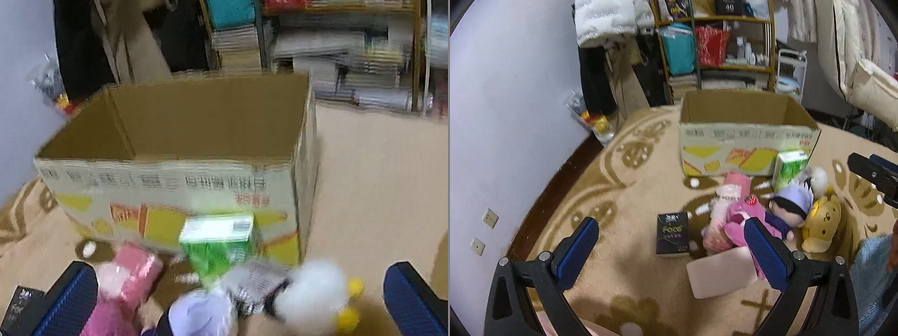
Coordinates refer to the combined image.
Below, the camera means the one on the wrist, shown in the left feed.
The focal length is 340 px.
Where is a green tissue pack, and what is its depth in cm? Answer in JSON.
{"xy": [221, 242], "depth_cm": 22.5}
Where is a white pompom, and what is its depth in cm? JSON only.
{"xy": [311, 300], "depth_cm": 21.2}
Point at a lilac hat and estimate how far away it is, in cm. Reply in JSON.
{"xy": [187, 330], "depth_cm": 19.9}
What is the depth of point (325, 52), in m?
1.03
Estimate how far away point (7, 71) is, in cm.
100.2
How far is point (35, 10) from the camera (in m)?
1.03
